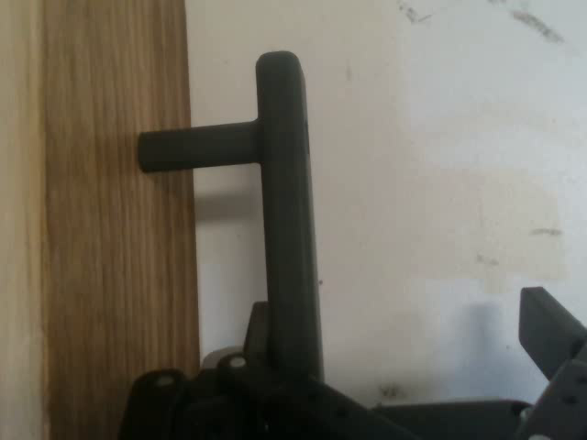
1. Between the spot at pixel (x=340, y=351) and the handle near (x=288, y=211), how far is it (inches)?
3.9 inches
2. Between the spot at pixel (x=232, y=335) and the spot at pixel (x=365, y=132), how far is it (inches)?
4.1 inches
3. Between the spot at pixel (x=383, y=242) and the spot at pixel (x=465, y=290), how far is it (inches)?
1.5 inches
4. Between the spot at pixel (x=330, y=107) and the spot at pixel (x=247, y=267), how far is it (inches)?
3.1 inches
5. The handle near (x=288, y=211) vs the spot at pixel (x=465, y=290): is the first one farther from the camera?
nope
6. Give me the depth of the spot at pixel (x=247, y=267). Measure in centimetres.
24.0 centimetres
